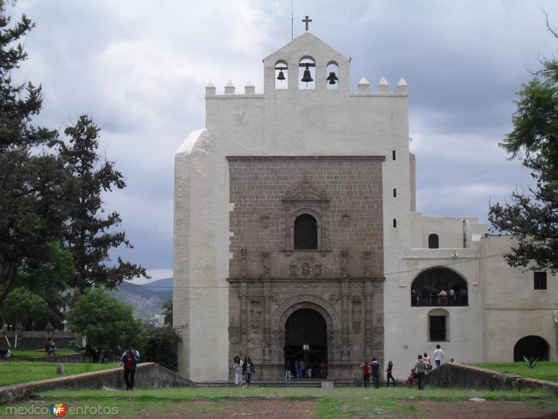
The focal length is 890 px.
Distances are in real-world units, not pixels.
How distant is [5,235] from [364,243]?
1882 cm

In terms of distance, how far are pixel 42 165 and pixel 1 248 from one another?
2.32m

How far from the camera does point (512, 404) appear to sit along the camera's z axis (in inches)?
645

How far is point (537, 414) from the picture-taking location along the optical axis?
49.2 ft

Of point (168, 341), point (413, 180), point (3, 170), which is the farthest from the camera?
point (413, 180)

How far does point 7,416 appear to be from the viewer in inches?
555

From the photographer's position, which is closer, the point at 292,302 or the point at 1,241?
the point at 1,241

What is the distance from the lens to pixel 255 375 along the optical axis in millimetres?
36219

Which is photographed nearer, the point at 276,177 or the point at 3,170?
the point at 3,170

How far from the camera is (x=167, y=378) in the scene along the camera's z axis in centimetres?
2820

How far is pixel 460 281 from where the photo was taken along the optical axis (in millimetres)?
38281

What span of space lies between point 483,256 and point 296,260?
25.7 feet

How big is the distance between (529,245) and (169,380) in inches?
476

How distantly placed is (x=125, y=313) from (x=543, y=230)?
18.1 m

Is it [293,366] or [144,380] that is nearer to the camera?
[144,380]

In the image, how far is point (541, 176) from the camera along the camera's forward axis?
90.3 feet

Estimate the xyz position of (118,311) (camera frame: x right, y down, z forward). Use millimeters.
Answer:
(-6610, 4190, 36750)

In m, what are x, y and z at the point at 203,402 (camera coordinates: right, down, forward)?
(-1.43, 3.65, 16.86)

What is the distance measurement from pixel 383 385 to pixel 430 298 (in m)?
4.65

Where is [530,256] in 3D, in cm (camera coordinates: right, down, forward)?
(762, 143, 2698)

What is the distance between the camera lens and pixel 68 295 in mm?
57125

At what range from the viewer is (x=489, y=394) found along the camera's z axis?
17.6 metres

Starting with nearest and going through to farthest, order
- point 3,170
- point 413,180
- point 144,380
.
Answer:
point 3,170 < point 144,380 < point 413,180
